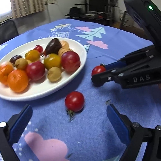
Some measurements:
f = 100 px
Question: Taking depth into account, what's the distance between the monitor seen at <98, 7> and the white plate seen at <31, 97> in m?
Answer: approx. 1.779 m

Question: With the gripper opened to 0.04 m, will the loose tomato seen at <74, 101> fit between the fingers? Answer yes or no.
Answer: yes

Question: Which is at less depth: the monitor seen at <98, 7> or the white plate seen at <31, 97>?
Answer: the white plate

Question: The loose tomato seen at <74, 101> is how far from the camera in m?
Answer: approx. 0.135 m

